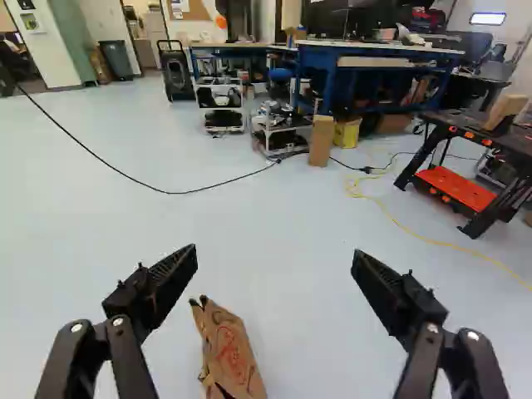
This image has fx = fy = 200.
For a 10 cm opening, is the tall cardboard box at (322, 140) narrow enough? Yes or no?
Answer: no
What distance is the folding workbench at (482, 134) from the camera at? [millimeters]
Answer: About 885 mm from the camera.
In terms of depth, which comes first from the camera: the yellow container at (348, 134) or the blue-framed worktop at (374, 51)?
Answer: The blue-framed worktop is nearer the lens.
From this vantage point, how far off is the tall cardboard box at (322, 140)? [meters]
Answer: Roughly 1.799 m.
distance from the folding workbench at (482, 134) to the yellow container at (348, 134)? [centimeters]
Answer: approx 139.5 cm
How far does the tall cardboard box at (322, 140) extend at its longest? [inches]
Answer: Somewhere around 17.8 in.
